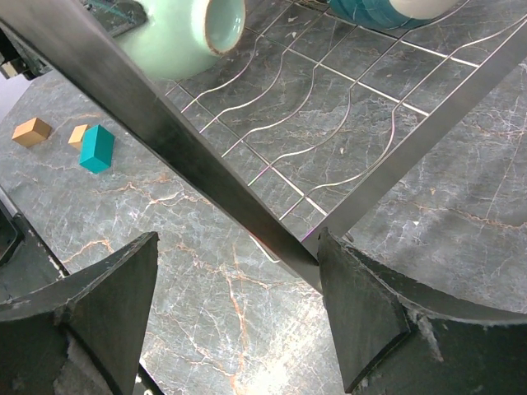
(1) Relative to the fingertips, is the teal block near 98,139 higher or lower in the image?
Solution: Higher
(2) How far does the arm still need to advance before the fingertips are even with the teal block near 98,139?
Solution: 23 centimetres
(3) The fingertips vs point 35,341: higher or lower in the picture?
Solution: Higher
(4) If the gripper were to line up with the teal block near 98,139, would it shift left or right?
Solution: Left
